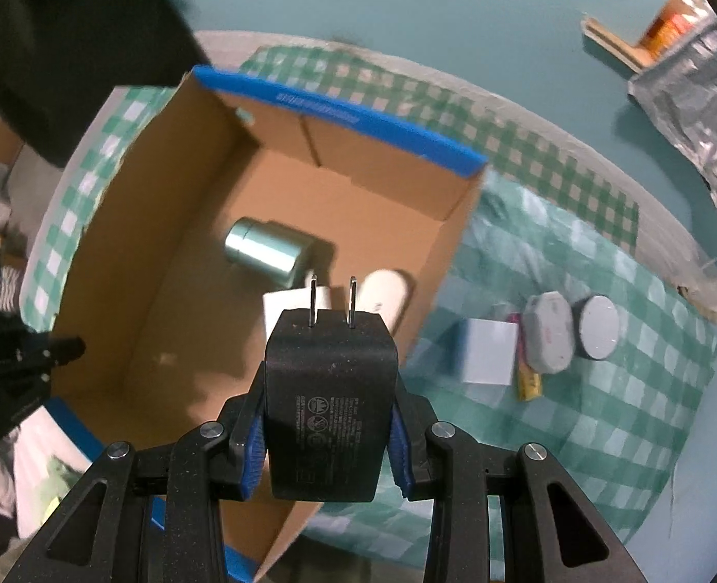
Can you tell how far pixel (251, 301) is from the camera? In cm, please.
26.1 cm
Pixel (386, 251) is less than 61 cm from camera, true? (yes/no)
yes
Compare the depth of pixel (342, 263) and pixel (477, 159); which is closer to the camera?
pixel (477, 159)
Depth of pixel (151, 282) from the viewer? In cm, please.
25.2 cm
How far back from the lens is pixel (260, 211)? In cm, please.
27.1 cm
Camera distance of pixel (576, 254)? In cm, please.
26.0 cm
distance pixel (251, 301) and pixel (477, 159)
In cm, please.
20.6 cm
